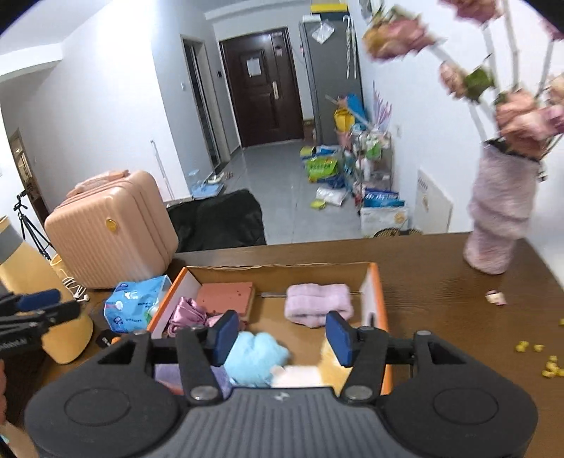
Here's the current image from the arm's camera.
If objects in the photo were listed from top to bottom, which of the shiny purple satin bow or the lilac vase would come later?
the shiny purple satin bow
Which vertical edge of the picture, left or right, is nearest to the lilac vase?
right
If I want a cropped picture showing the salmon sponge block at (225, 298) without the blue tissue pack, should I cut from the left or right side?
left
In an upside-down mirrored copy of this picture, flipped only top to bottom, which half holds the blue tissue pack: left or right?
left
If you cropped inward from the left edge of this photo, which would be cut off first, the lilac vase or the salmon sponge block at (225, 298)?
the salmon sponge block
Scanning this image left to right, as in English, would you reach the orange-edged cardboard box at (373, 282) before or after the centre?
after
